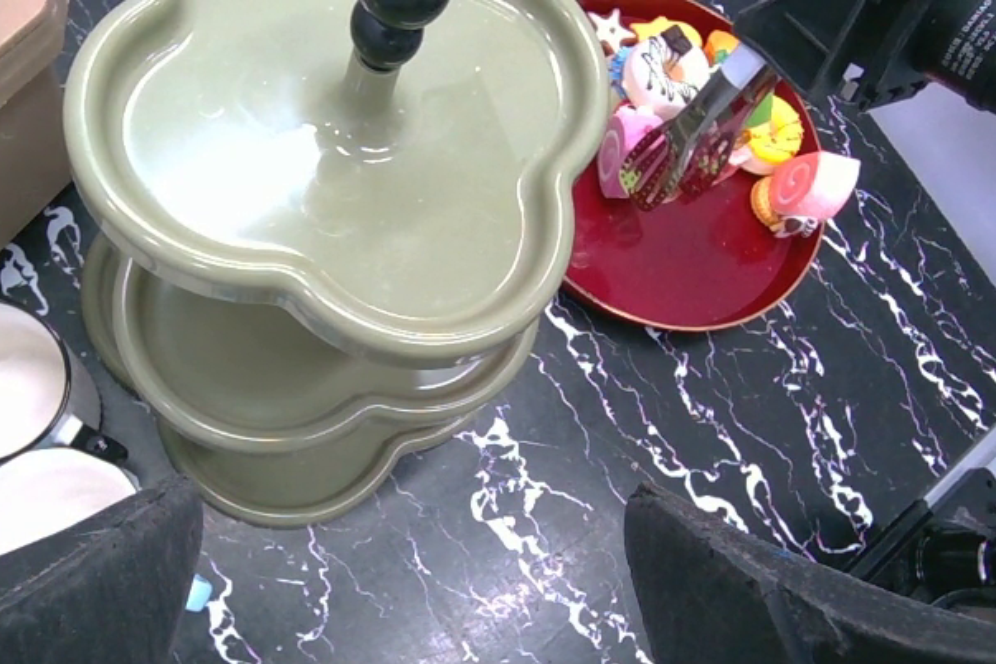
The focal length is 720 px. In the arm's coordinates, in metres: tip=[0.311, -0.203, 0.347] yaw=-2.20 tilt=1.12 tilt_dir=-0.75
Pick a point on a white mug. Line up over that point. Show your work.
White mug: pixel (56, 486)
Spot straight below the gripper: (288, 544)
Error right in the image ≈ -0.118 m
Error up in the image ≈ 0.021 m
Image right, in the arm's axes = (cos(yaw), sin(yaw)) = (cos(-2.20), sin(-2.20)) = (-0.589, -0.808)
Image up, in the arm's axes = (-sin(yaw), cos(yaw)) = (0.808, -0.589)
Move = error right × image right + error up × image up = -0.118 × (-0.589, -0.808) + 0.021 × (0.808, -0.589) = (0.086, 0.083) m
New position = tip + move = (0.311, -0.203) + (0.086, 0.083) = (0.397, -0.120) m
Length of the move = √(0.086² + 0.083²) = 0.120 m
Lined up to begin with (within 0.02 m)? 0.120 ≥ 0.02, so no
